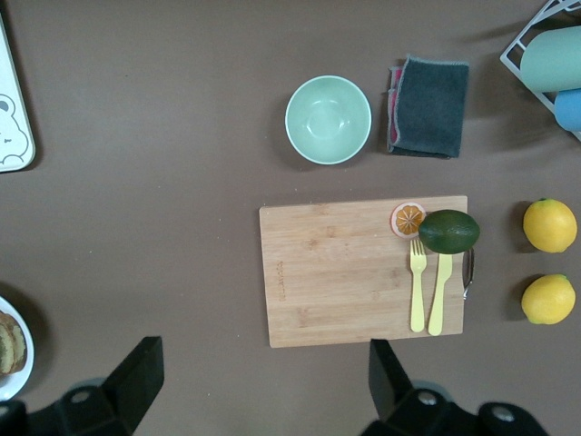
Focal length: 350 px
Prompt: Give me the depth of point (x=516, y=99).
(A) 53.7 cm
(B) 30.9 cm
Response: A

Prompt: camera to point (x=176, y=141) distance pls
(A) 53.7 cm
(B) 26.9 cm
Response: A

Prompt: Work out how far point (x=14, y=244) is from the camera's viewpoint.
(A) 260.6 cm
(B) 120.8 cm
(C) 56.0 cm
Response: C

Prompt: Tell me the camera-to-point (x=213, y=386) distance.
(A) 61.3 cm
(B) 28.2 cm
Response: A

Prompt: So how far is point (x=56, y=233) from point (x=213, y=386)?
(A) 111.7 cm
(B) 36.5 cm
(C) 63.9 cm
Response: B

